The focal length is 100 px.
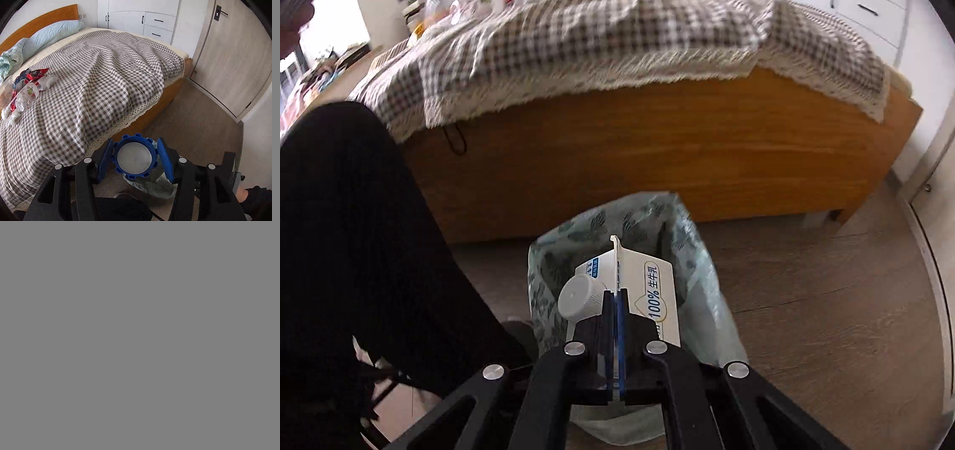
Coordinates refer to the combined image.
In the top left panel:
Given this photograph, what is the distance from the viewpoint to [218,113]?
88.3cm

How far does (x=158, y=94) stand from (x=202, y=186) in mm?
311

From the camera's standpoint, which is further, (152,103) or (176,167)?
(152,103)

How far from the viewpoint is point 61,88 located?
265 mm

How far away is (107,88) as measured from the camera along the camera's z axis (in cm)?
28.3

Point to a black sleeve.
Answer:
(257, 198)

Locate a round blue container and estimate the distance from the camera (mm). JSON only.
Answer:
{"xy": [134, 157], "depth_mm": 114}

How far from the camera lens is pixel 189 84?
3.623 ft

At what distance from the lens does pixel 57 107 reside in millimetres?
228

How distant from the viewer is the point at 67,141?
7.74 inches

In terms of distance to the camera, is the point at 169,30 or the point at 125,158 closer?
the point at 125,158

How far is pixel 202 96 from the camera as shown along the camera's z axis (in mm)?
1003

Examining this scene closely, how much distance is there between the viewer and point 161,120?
0.774 metres

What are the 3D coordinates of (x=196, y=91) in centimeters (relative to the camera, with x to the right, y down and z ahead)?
(71.6, -26.3, 104.1)

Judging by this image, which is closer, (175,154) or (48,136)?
(175,154)

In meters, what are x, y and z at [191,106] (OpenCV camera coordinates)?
(0.544, -0.076, 0.892)

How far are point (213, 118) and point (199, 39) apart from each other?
0.822m

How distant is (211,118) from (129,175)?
41.85 inches

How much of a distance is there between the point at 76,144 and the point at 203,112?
104.6 cm

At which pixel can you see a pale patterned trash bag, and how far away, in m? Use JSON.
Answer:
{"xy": [148, 187], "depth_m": 0.343}

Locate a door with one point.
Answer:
(229, 59)
